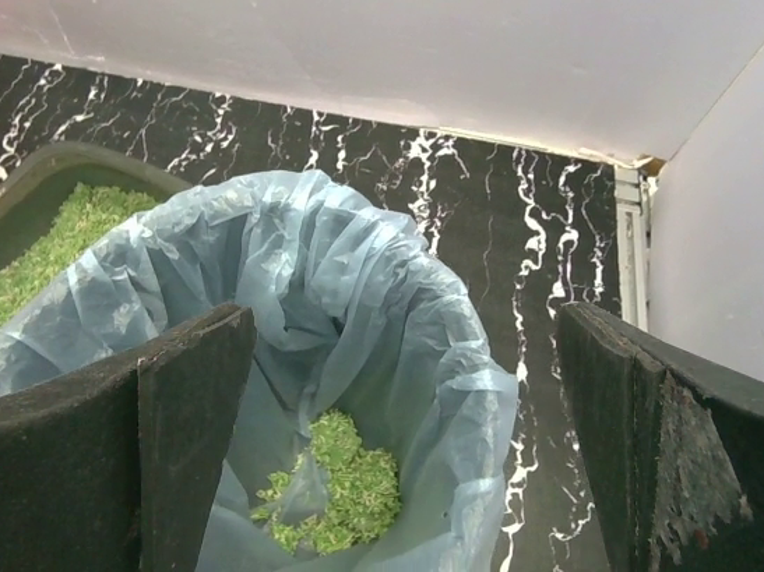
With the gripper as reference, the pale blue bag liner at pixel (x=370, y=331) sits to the left.
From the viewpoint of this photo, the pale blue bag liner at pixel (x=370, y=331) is 344 millimeters away.
